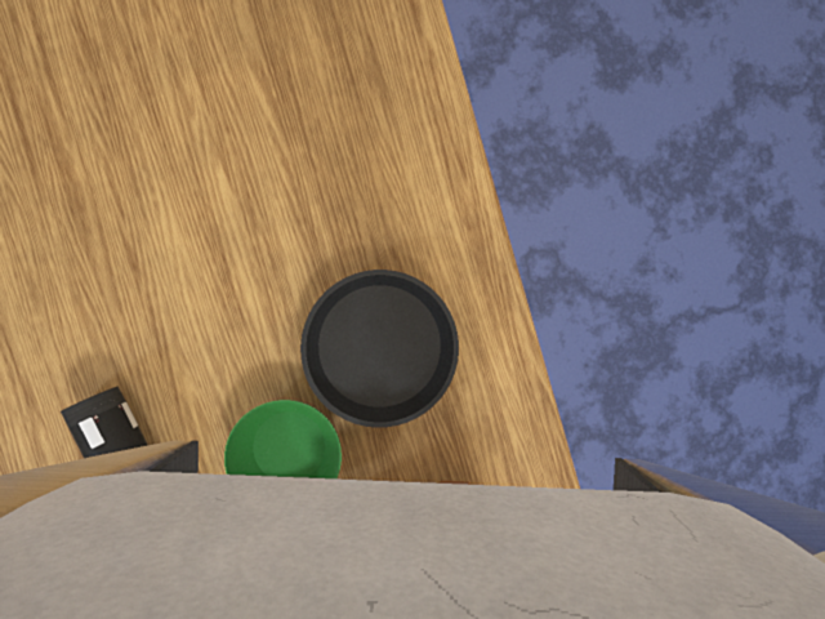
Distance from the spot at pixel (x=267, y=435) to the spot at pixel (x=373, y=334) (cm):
12.8
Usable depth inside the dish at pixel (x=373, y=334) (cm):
2.4
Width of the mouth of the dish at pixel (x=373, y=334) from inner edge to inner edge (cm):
12.5
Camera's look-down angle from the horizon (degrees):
85
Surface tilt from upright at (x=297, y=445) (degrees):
90
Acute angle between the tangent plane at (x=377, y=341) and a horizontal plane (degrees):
0
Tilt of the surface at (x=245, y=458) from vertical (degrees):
35
